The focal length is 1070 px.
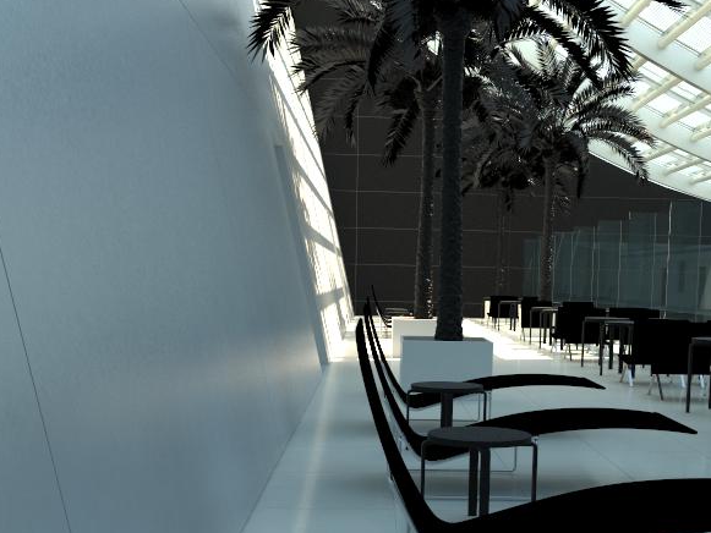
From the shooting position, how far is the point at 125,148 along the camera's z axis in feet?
15.6

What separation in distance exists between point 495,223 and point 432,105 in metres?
19.2

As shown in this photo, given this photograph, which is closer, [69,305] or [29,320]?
[29,320]

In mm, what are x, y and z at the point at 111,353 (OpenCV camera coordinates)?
(-836, 305, 3719)

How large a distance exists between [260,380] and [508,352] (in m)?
12.4

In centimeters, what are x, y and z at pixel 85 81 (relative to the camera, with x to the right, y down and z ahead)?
(-103, -70, 429)

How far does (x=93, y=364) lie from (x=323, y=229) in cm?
2173

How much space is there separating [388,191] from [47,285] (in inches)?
1334

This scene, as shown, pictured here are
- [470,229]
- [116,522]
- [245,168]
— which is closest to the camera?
[116,522]

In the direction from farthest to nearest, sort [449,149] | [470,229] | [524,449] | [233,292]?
[470,229], [449,149], [524,449], [233,292]

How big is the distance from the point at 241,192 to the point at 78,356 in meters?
5.79

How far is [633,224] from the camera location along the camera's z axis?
20080 millimetres

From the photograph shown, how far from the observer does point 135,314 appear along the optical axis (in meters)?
4.20

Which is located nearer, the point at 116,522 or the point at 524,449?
the point at 116,522

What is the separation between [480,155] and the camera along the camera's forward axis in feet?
111

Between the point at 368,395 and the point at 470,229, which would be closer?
the point at 368,395

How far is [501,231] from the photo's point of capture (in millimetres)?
33643

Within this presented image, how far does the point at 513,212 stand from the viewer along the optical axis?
3681 centimetres

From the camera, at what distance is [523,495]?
644 centimetres

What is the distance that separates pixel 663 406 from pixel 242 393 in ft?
20.5

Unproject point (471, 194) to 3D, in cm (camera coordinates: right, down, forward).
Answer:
(398, -241, 3683)

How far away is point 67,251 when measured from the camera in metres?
3.49

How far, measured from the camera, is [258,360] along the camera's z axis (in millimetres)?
7724
